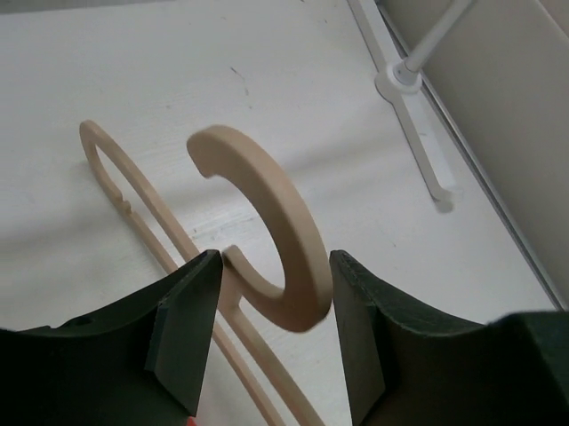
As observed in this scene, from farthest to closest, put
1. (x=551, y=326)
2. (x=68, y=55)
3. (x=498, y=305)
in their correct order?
(x=498, y=305) > (x=68, y=55) > (x=551, y=326)

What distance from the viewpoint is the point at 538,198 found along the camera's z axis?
470 mm

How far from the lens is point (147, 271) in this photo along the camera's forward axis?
0.313m

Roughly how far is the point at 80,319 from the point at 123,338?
0.021m

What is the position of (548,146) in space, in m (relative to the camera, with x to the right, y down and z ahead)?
(0.335, -0.092, 0.441)

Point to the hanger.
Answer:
(292, 214)

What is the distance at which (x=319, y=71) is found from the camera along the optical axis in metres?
0.454

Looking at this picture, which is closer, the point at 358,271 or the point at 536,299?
the point at 358,271

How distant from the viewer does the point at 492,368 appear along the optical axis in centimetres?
3.8

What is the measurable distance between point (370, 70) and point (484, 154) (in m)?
0.212

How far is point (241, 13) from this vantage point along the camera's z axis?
0.448 metres

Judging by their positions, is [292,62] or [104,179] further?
[292,62]

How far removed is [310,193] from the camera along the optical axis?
15.37 inches

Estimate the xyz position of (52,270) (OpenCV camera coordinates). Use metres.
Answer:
(-0.198, 0.044, 0.291)

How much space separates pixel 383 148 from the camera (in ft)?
1.457

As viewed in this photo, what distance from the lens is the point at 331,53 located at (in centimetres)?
47.2

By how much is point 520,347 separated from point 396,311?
4.7cm

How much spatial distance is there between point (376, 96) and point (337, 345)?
32.7 cm
